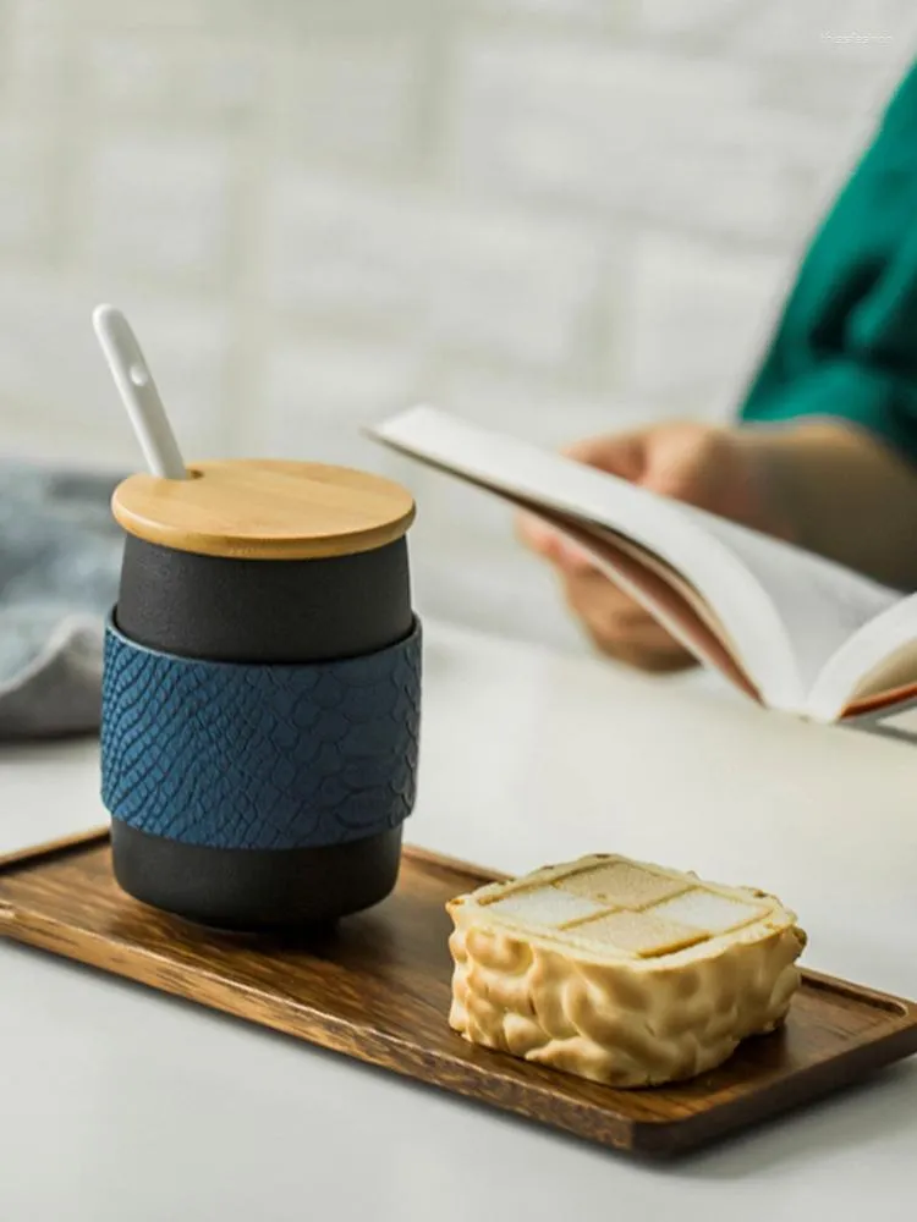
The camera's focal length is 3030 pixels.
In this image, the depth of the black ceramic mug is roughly 80 centimeters.
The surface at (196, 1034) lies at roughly 78 centimeters from the camera.
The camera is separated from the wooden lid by 82 centimeters.
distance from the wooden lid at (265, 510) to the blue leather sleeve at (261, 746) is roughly 6 centimeters
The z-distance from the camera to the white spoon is 85 centimeters.
